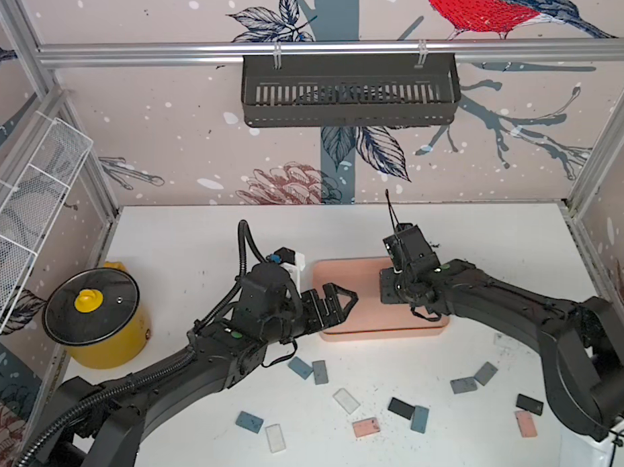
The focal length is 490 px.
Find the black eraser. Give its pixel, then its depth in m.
(397, 406), 0.901 m
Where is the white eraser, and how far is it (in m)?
(350, 404), 0.901 m
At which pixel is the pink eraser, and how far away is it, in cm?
(369, 426), 87.0 cm
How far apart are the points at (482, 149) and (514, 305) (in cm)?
64.8
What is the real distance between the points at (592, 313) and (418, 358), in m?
0.46
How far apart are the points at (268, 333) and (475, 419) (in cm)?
44.4
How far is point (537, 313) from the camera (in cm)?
56.7
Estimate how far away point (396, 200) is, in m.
1.26
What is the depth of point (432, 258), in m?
0.78
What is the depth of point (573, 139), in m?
1.13
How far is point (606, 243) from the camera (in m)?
1.15
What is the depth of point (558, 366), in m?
0.52
